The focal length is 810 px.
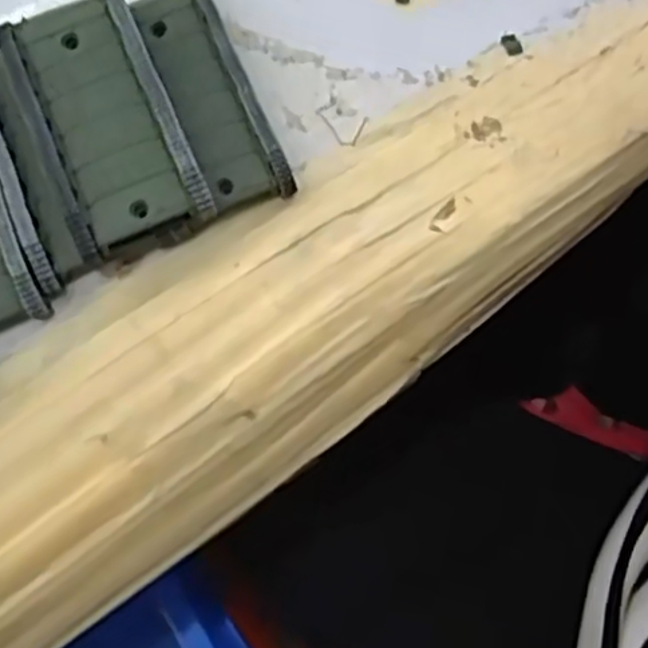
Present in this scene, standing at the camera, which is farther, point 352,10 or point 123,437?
point 352,10

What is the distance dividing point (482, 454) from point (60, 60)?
31.4 centimetres

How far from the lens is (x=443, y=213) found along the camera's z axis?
0.268 m

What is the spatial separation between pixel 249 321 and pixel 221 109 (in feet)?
0.245

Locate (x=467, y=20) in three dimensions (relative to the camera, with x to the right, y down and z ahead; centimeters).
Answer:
(5.4, -11.4, 29.1)

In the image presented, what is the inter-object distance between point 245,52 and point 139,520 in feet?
0.540

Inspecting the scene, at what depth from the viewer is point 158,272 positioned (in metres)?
0.263

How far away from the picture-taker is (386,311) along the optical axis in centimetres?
25.8

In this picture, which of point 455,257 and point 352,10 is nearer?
point 455,257

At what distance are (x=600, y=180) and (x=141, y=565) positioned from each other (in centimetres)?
19.5

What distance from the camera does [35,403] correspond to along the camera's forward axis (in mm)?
248

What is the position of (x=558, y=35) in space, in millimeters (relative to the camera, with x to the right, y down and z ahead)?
(88, -108, 289)

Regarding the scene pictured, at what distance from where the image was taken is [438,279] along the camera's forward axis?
262mm

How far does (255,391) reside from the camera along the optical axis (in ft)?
0.817

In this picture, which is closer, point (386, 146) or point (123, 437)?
point (123, 437)

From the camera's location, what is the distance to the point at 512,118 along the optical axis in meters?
0.279

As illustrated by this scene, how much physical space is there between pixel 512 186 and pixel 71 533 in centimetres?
17.6

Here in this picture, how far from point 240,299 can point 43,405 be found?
66 millimetres

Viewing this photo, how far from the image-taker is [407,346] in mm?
264

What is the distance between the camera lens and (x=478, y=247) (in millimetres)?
265

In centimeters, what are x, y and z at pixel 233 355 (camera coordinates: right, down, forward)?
(-2.7, 0.8, 25.0)
